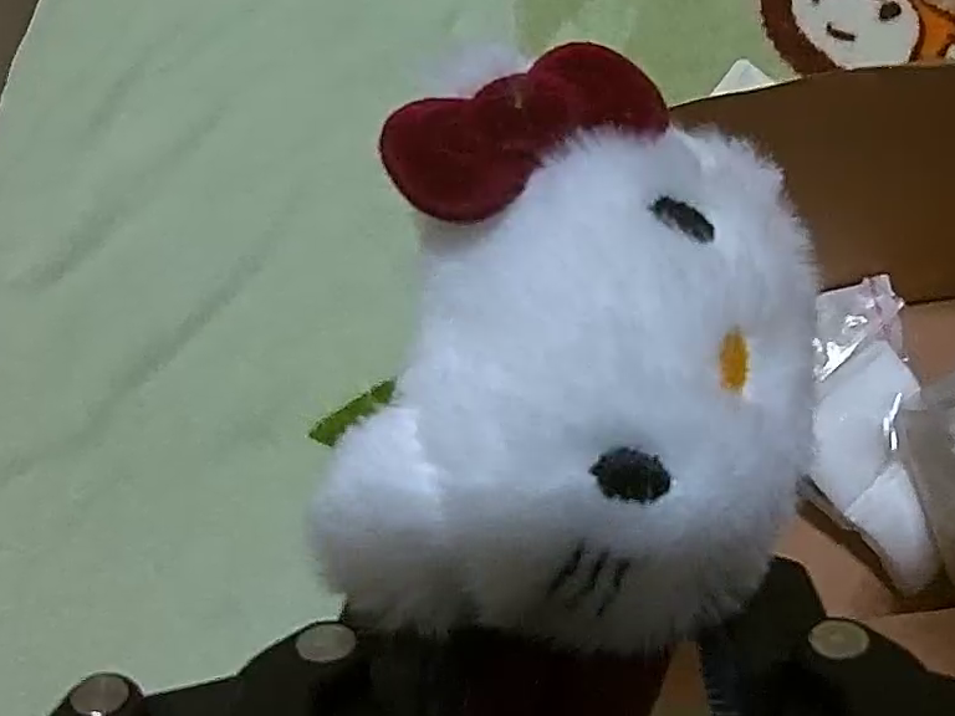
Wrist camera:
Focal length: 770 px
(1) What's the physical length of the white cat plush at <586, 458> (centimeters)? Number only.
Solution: 6.6
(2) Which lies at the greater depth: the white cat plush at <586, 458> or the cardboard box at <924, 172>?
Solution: cardboard box
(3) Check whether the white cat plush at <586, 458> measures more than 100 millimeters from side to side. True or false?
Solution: false
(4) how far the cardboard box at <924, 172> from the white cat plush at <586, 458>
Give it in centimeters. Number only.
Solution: 21.5
